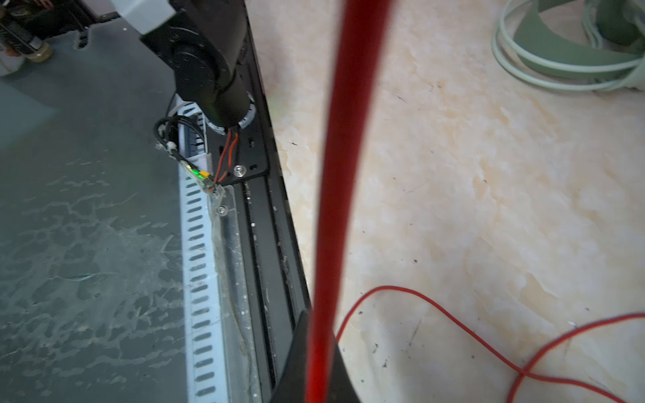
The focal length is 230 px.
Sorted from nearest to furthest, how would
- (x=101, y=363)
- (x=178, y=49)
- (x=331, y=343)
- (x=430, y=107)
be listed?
1. (x=331, y=343)
2. (x=178, y=49)
3. (x=101, y=363)
4. (x=430, y=107)

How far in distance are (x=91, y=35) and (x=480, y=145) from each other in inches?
26.45

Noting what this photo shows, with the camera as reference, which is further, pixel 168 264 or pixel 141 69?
pixel 141 69

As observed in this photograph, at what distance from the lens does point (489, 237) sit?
9.64 inches

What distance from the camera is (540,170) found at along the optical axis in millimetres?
266

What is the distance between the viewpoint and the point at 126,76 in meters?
0.38

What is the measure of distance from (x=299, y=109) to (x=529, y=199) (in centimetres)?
29.8

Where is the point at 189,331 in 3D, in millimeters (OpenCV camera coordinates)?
(-127, 137, 234)

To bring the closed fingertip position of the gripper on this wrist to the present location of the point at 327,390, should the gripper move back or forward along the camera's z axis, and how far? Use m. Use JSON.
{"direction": "back", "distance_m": 0.038}

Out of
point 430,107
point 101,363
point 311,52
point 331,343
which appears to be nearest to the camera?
point 331,343

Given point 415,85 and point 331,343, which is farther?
point 415,85

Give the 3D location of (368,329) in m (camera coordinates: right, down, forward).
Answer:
(0.055, 0.129, 0.225)

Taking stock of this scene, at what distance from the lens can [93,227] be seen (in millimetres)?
285

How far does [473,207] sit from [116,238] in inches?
16.71

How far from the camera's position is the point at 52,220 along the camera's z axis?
0.29m

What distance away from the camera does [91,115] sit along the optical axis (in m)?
0.35

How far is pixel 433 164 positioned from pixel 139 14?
0.32 meters

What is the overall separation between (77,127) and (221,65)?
30.3 cm

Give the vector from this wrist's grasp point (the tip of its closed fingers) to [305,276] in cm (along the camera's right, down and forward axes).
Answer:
(-0.7, 3.7, 15.4)

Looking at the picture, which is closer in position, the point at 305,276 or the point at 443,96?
the point at 305,276

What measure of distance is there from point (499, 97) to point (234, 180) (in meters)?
0.36

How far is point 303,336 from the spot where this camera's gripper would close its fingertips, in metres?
0.02

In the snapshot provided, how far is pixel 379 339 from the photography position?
22.1 centimetres

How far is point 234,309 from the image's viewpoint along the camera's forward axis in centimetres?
23.8

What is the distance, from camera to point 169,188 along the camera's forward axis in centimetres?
29.4

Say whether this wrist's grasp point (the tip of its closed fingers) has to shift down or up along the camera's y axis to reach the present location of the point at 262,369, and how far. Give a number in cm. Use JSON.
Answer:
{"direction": "down", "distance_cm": 11.2}

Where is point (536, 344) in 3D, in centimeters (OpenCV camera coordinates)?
(20.7, 13.3, 21.0)
